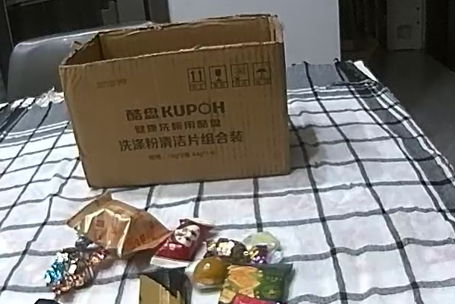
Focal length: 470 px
Q1. Which would hide a smaller part of the camera image when carried close to the lens, the open cardboard box at (181, 112) or the golden-brown packet at (117, 228)?
A1. The golden-brown packet

Q2. If a label said the golden-brown packet at (117, 228) is shorter than the open cardboard box at (181, 112), would the label be inaccurate?
A2. No

